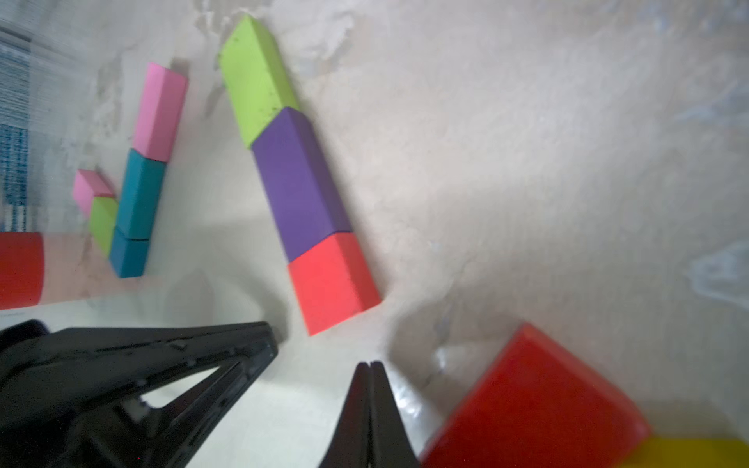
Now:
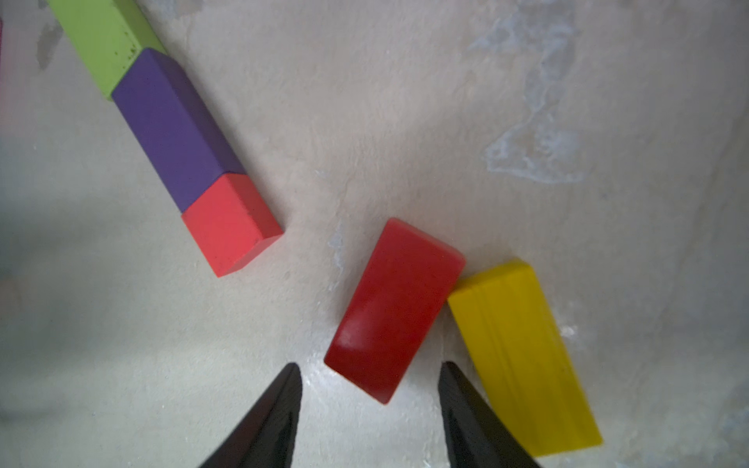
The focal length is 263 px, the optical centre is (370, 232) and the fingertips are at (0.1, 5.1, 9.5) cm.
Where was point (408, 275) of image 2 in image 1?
[548, 416]
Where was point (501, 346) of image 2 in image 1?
out of view
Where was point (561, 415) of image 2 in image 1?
out of view
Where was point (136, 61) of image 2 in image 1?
[275, 118]
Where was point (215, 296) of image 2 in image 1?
[302, 346]
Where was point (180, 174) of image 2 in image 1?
[294, 226]
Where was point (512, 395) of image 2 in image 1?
out of view
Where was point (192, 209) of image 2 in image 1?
[299, 261]
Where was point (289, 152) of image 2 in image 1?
[401, 217]
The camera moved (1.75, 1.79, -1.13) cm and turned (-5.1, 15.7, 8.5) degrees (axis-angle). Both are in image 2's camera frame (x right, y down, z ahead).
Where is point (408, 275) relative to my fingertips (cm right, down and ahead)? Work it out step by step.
Match in image 1: (548, 416)
Lens distortion: small
Without the rotation = (548, 416) rotated by (5.1, -15.7, -8.5) degrees = (470, 344)
Disparity in y = 344 − 275 = 69 px
Pixels from centre = 344 − 232 = 112 px
Depth = (focal length × move down − pixels from centre × move ahead) ÷ disparity = (263 × 1.79 − 112 × (-1.13)) ÷ 69 = (470.77 − (-126.56)) ÷ 69 = 597.33 ÷ 69 = 8.7 cm
Right of the camera = (x − centre x) × depth ÷ focal length = (408 − 370) × 8.7 ÷ 263 = 1.3 cm
Down from the camera = (y − centre y) × depth ÷ focal length = (275 − 232) × 8.7 ÷ 263 = 1.4 cm
From the fingertips = (right, down, depth) − fingertips = (1.3, 1.4, 8.7) − (0.1, 5.1, 9.5) = (1.2, -3.7, -0.8) cm
Is that point where the fingertips would close? no
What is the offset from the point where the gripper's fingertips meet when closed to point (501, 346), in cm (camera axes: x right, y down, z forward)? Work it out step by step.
Match in image 1: out of view, so can't triangulate
Depth by eye ≈ 9.0 cm
Right of the camera ≈ 4.5 cm
Down from the camera ≈ 3.7 cm
From the fingertips = (right, down, depth) − fingertips = (4.5, 3.7, 9.0) − (0.1, 5.1, 9.5) = (4.4, -1.4, -0.5) cm
Is that point where the fingertips would close? maybe
